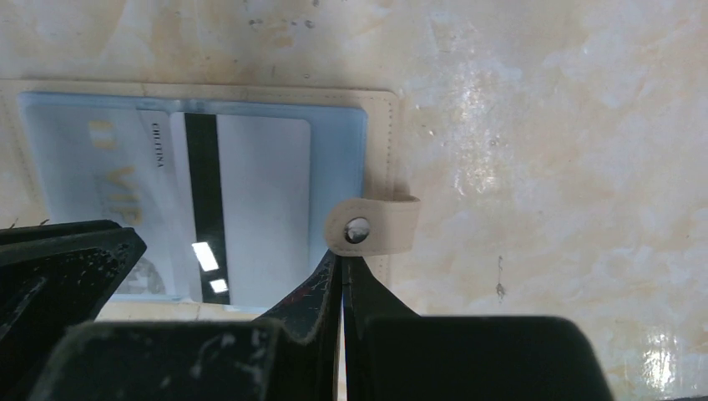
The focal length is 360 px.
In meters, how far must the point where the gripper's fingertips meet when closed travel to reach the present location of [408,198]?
0.04

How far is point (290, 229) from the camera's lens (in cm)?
15.3

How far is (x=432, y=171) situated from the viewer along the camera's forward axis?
0.15 metres

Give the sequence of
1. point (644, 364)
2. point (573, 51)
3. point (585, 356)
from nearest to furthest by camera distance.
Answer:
point (585, 356), point (573, 51), point (644, 364)

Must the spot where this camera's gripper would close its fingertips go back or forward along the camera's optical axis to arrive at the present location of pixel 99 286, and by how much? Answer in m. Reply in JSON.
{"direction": "back", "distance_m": 0.018}

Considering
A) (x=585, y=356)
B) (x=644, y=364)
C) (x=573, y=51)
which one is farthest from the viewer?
(x=644, y=364)

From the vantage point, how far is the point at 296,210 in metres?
0.15

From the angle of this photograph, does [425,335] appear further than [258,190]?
No

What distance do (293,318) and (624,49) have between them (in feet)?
0.49

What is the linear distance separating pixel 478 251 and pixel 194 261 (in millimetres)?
130

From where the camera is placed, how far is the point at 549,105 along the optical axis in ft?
0.46

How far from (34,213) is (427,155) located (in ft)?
0.60

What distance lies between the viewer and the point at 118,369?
0.101 feet

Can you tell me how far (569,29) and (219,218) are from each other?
0.510ft

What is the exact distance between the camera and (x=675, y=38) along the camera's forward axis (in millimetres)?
130

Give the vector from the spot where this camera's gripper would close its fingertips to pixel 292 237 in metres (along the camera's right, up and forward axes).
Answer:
(-0.022, 0.006, 0.005)

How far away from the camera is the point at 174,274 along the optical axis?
0.17 m

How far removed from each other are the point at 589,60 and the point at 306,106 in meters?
0.11

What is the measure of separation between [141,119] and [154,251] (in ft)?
0.20

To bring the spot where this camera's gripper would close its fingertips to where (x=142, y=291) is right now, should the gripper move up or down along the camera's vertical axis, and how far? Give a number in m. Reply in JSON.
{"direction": "down", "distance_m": 0.022}

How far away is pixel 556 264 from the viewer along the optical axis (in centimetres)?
16.4

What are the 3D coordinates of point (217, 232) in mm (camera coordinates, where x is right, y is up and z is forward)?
(-60, -13, 157)

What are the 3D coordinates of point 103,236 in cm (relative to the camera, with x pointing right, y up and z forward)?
(-9.1, -1.2, 13.0)

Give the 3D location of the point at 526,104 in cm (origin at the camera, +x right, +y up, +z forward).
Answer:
(6.7, 3.9, 14.1)

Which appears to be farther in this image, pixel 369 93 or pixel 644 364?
pixel 644 364

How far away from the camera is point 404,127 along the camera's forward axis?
14.6cm
